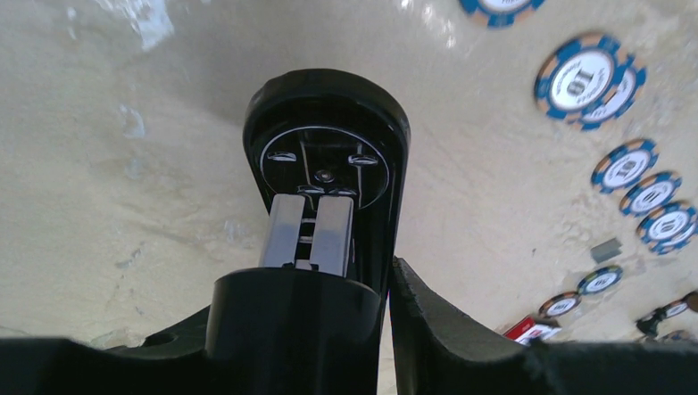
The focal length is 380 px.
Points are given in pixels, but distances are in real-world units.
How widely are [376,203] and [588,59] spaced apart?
0.445ft

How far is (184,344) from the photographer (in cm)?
6.8

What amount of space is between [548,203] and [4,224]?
0.282 m

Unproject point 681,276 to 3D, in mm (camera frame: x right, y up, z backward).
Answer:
(324, -77, -357)

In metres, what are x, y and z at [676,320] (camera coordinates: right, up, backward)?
(0.398, -0.150, -0.445)

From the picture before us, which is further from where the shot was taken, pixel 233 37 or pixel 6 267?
pixel 6 267

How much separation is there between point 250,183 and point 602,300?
0.356 m

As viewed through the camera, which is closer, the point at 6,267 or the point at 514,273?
the point at 6,267

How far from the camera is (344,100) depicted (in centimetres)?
7.4

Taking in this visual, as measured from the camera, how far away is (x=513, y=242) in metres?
0.256

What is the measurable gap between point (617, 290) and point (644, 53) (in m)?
0.263

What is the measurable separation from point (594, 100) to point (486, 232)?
0.099 m

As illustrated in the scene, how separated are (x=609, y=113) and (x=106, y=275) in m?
0.273

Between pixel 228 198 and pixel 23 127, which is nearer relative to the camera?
pixel 23 127

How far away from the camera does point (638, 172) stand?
0.227m

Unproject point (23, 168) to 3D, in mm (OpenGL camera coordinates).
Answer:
(-128, 11, -154)

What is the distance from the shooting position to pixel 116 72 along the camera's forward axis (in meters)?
0.136

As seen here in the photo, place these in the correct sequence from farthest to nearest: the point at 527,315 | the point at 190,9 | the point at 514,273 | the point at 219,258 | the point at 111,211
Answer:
the point at 527,315, the point at 514,273, the point at 219,258, the point at 111,211, the point at 190,9

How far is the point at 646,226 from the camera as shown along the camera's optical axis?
272 millimetres

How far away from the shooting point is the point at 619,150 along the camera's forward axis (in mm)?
212

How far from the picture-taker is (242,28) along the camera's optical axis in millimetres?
133

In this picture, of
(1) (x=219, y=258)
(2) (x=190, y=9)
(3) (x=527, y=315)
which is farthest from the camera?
(3) (x=527, y=315)

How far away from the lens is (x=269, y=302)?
6.8 cm
